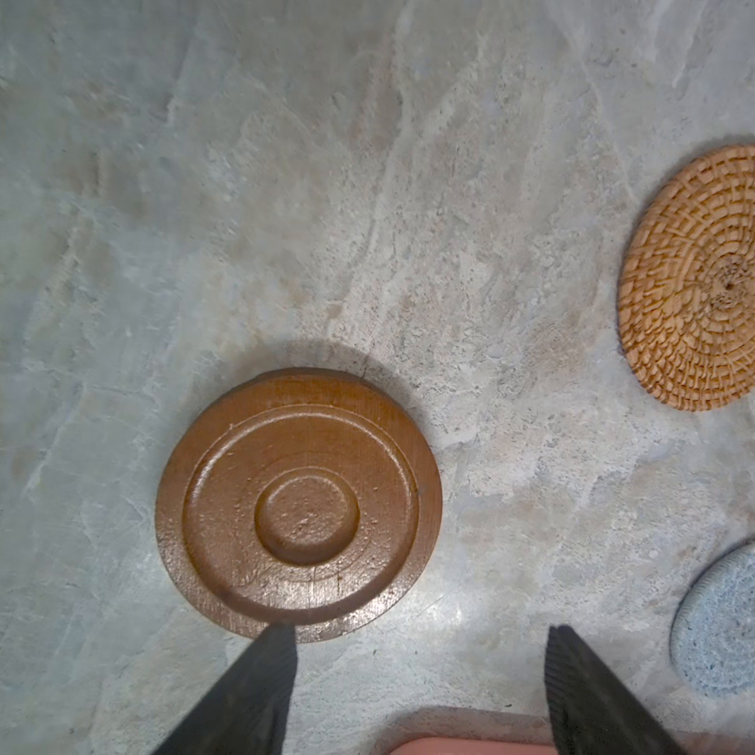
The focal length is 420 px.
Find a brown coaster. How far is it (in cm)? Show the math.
Position in the image: (298, 504)
Endpoints: (176, 585), (418, 430)
Span in the image = √((418 - 176)² + (585 - 430)²) = 287 px
Actual span ≈ 10.9 cm
Distance = focal length × actual span / span in the image = 420 × 10.9 / 287 = 16.0 cm
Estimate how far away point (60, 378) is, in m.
0.14
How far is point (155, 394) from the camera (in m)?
0.15
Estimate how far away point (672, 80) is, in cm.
16.5
